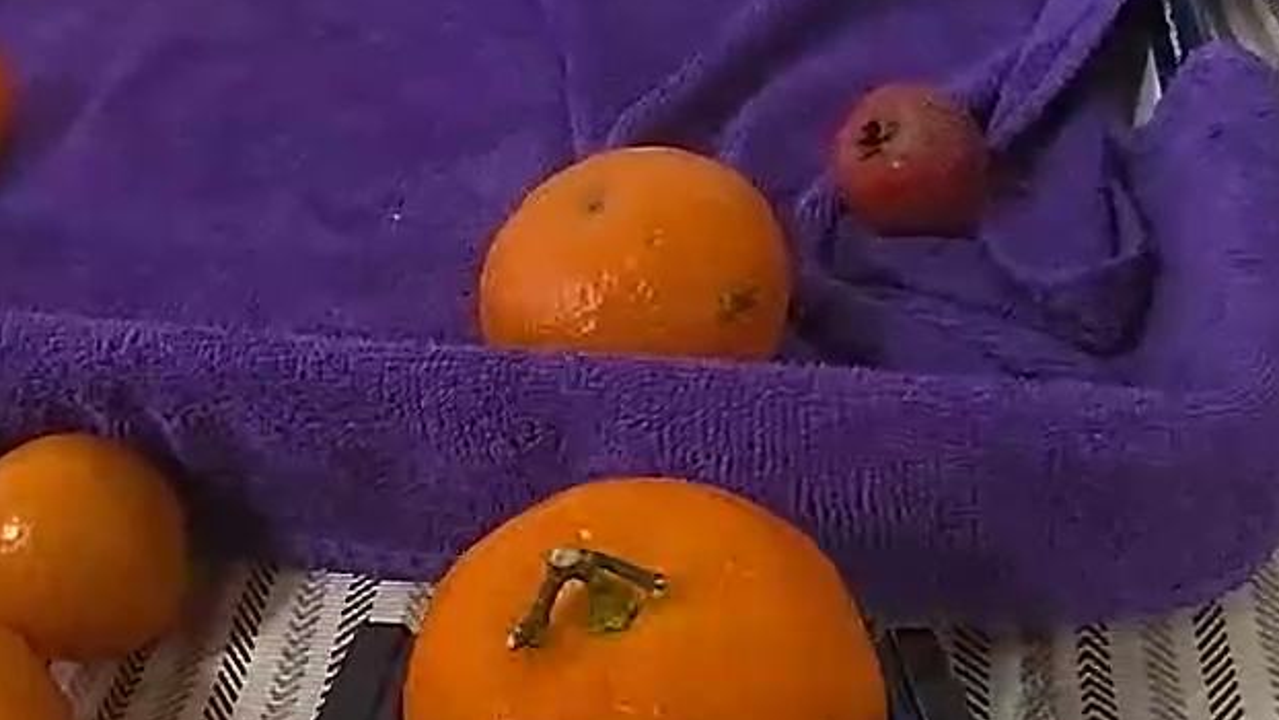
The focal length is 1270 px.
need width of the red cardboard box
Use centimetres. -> can't see any red cardboard box
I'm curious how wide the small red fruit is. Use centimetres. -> 2.5 cm
